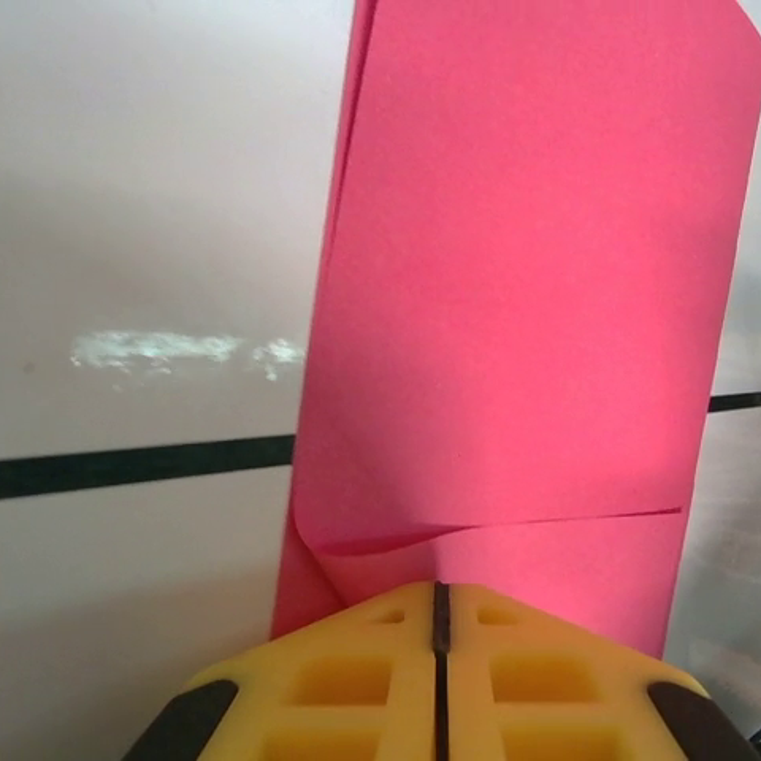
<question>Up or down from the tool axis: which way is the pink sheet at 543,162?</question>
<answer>up</answer>
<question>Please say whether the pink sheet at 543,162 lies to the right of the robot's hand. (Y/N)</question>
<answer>Y</answer>
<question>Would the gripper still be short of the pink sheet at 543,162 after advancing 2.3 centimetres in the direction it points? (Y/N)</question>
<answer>Y</answer>
